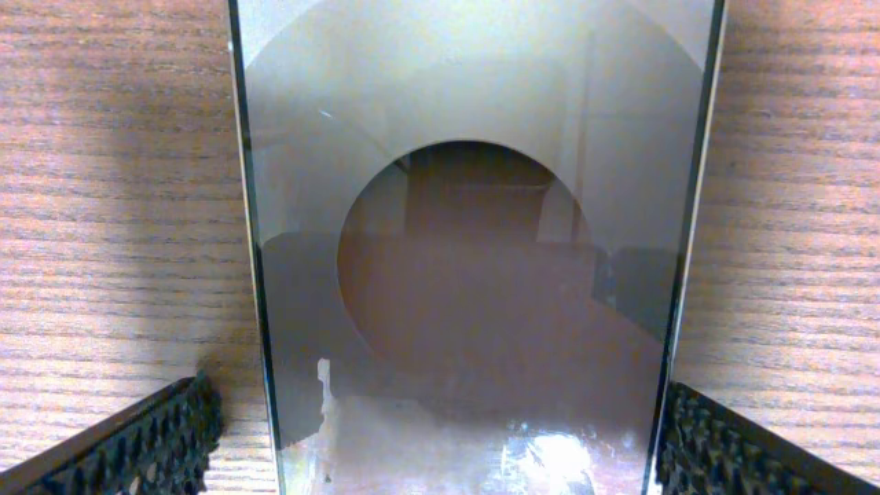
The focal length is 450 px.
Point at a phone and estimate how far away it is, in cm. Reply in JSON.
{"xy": [475, 131], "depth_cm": 8.0}
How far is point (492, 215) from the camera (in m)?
0.084
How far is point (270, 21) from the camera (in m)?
0.075
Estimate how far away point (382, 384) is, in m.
0.094
